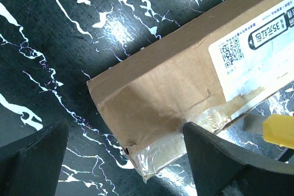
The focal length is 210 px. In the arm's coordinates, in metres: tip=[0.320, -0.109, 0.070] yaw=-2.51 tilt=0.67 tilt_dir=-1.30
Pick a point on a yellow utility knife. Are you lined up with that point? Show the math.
Yellow utility knife: at (280, 130)
Where the gripper would land if lowered vertically: (127, 127)
Gap right in the picture ≈ 0.089 m
Gap up in the picture ≈ 0.006 m
Picture right, in the arm's axes = (cos(yaw), sin(yaw)) = (cos(-2.51), sin(-2.51)) = (-0.807, -0.590)
Picture up, in the arm's axes = (-sin(yaw), cos(yaw)) = (0.590, -0.807)
Move = gap right × picture right + gap up × picture up = 0.089 × (-0.807, -0.590) + 0.006 × (0.590, -0.807) = (-0.068, -0.057) m
Goal = tip + move = (0.320, -0.109) + (-0.068, -0.057) = (0.252, -0.166) m
Length of the move = √((-0.068)² + (-0.057)²) = 0.089 m
Lined up (within 0.02 m)? 0.089 ≥ 0.02, so no
